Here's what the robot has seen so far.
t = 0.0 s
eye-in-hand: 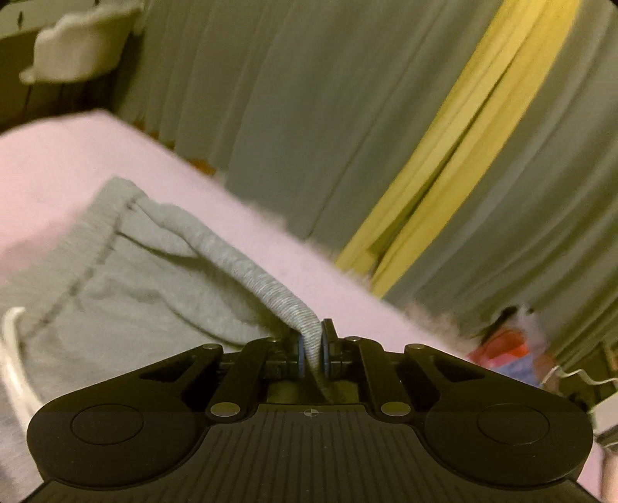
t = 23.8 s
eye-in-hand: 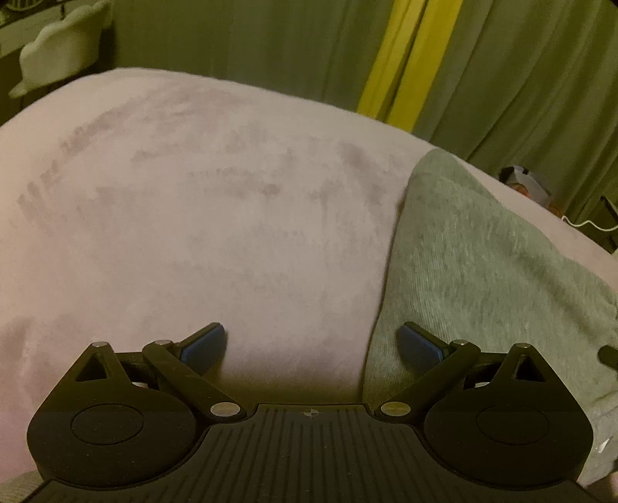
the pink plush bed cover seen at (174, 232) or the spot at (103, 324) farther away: The pink plush bed cover seen at (174, 232).
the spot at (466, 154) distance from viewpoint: 108.2 cm.
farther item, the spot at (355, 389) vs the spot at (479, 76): The spot at (479, 76).
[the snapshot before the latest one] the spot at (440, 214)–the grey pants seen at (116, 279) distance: 92.0 cm.
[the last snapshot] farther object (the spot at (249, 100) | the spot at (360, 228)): The spot at (249, 100).
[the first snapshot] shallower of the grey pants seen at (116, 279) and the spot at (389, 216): The grey pants seen at (116, 279).
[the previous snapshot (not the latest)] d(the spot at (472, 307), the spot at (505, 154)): 64.8 cm.
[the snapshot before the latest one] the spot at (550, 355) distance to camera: 84.3 cm.
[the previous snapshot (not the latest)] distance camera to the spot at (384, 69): 70.6 cm.
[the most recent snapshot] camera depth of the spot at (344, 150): 31.9 cm.
